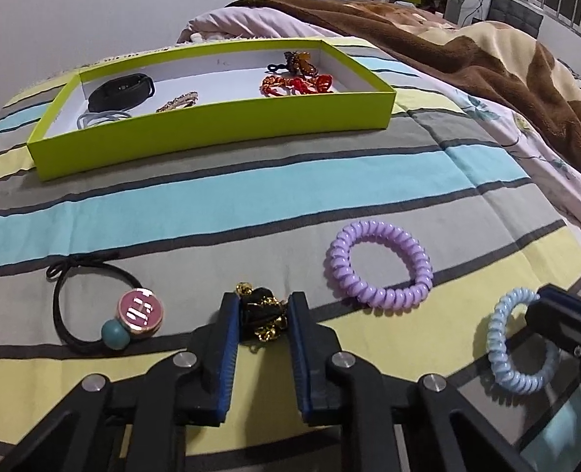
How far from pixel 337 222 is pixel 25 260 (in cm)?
18.2

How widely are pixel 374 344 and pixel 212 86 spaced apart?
0.257 meters

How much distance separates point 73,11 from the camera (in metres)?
0.667

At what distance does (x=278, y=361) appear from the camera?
0.372 feet

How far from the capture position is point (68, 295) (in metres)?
0.117

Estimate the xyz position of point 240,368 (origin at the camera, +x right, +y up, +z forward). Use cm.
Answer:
(-1.9, -5.3, 11.0)

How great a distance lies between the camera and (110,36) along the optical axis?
86.0 centimetres

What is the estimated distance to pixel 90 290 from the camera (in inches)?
4.77

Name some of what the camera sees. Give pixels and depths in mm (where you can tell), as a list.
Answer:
- blue tie (508, 358)
- pink disc (141, 313): 112 mm
- purple spiral hair tie (380, 296)
- brown blanket (513, 82)
- green tray (218, 131): 187 mm

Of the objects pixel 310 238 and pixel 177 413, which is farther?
pixel 310 238

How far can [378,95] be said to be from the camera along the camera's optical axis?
0.660ft

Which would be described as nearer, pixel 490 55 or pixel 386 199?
pixel 386 199

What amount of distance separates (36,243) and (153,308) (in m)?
0.096

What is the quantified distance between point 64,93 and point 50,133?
0.194 feet

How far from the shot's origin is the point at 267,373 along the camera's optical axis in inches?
4.33

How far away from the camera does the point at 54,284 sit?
0.391 ft

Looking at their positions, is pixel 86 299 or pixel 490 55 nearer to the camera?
pixel 86 299

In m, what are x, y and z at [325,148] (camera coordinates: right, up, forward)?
(0.025, 0.060, 0.203)
